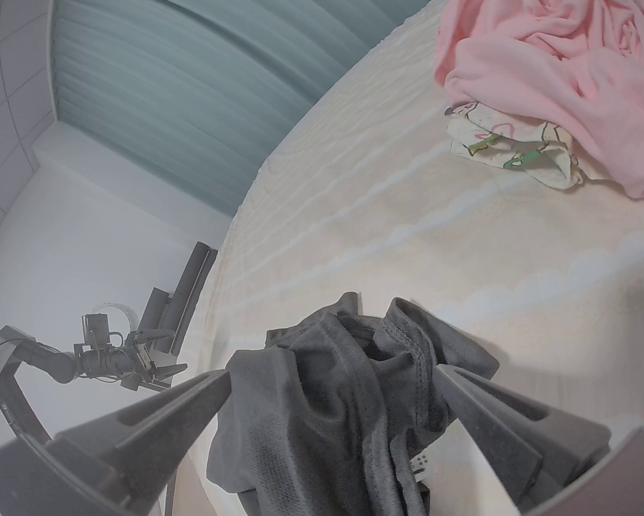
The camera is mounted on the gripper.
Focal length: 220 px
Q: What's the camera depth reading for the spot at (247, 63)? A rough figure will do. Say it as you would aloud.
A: one thousand eighty-three millimetres
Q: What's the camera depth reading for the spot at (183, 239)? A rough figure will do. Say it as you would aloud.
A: two thousand two hundred ten millimetres
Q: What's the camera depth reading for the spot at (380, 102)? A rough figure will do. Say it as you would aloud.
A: three hundred forty-nine millimetres
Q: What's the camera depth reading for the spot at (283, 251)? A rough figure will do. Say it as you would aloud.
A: three hundred eighty-two millimetres
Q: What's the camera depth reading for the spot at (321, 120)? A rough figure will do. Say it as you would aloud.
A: six hundred sixty-one millimetres
